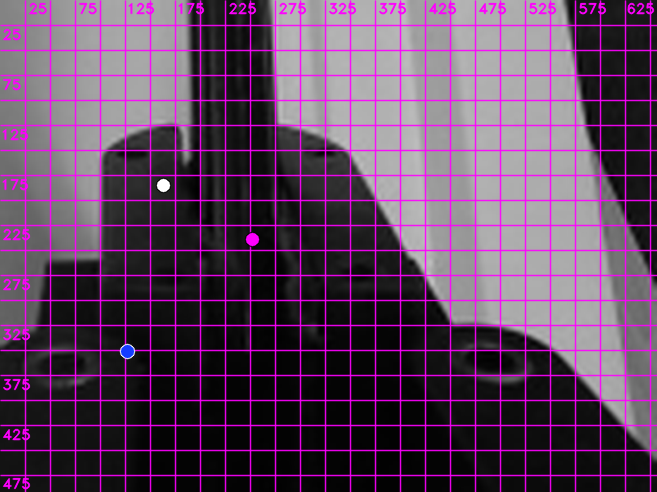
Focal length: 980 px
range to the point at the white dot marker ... 9.6 cm
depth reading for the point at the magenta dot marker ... 9.0 cm
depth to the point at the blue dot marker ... 7.3 cm
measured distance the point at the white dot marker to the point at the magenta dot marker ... 1.2 cm
